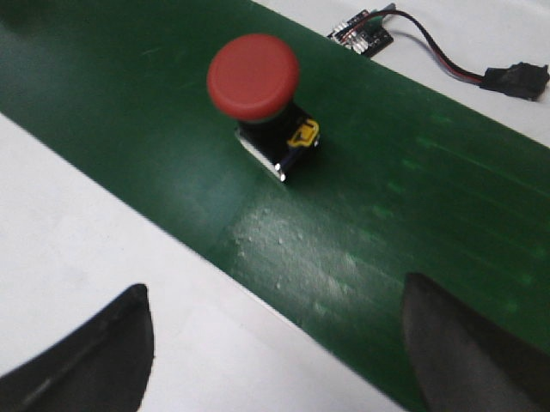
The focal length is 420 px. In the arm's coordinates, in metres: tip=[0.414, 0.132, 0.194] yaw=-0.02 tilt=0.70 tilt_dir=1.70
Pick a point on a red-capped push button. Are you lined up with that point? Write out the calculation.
Red-capped push button: at (253, 73)
Where the gripper would land if lowered straight down: (308, 325)
Offset right in the picture ~ -0.012 m
Offset up in the picture ~ 0.091 m
Picture right, in the arm's axes = (cos(yaw), sin(yaw)) = (cos(-0.02), sin(-0.02)) = (1.000, -0.020)
Picture up, in the arm's axes = (-sin(yaw), cos(yaw)) = (0.020, 1.000)
Move = offset right * picture right + offset up * picture up = -0.012 * (1.000, -0.020) + 0.091 * (0.020, 1.000) = (-0.010, 0.091) m
New position = tip + move = (0.414, 0.132) + (-0.010, 0.091) = (0.404, 0.223) m
Length of the move = sqrt((-0.010)**2 + 0.091**2) = 0.092 m
Lined up (within 0.02 m)? 0.092 >= 0.02, so no
